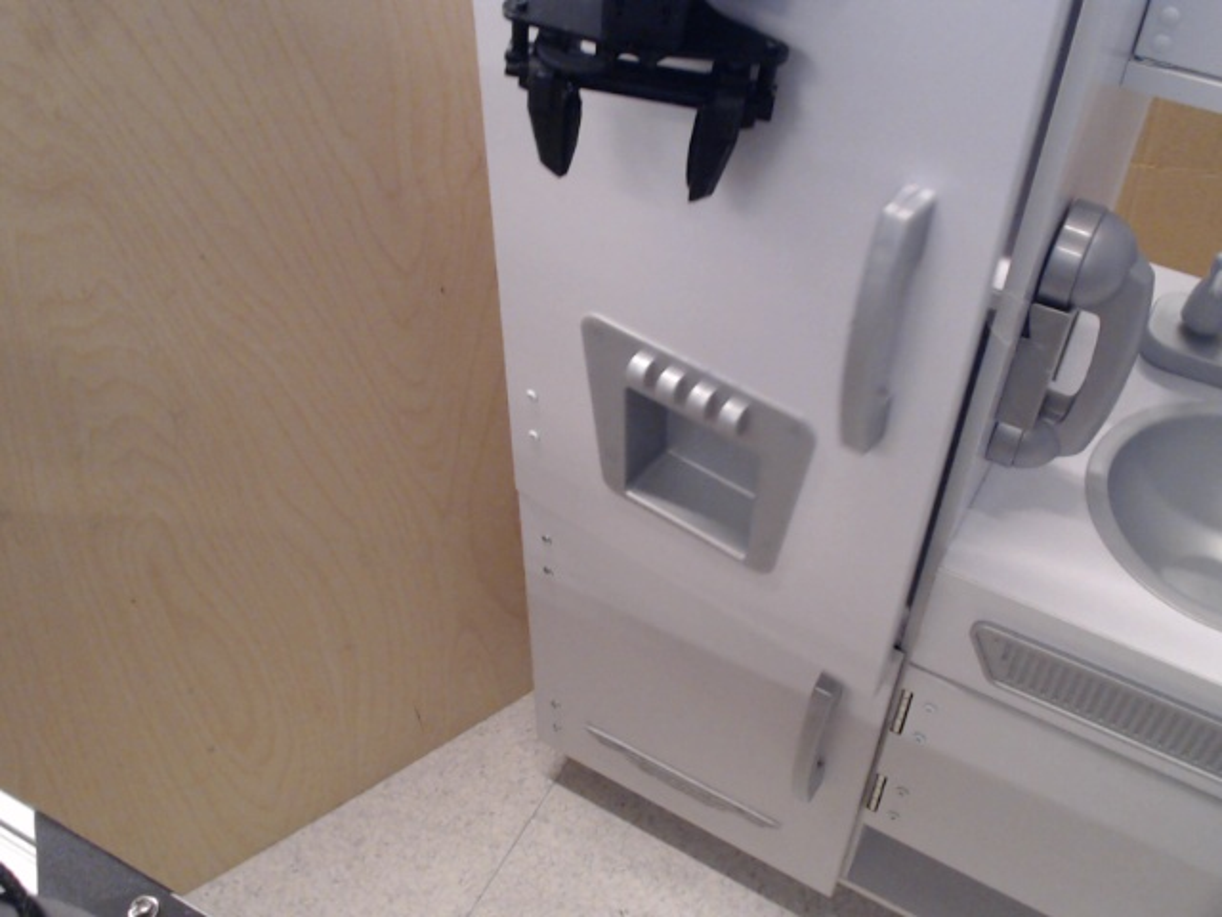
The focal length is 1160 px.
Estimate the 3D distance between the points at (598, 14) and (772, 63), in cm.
6.5
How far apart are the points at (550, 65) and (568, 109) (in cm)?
2.6
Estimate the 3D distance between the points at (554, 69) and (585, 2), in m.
0.026
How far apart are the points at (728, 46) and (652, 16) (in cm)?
3.1
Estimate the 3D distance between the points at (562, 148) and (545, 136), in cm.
0.9
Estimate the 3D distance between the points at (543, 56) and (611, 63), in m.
0.026
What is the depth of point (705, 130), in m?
0.428
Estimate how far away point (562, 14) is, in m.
0.415
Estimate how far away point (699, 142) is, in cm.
43.3
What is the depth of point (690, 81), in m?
0.427
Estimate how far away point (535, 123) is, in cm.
44.0
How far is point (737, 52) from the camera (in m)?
0.409
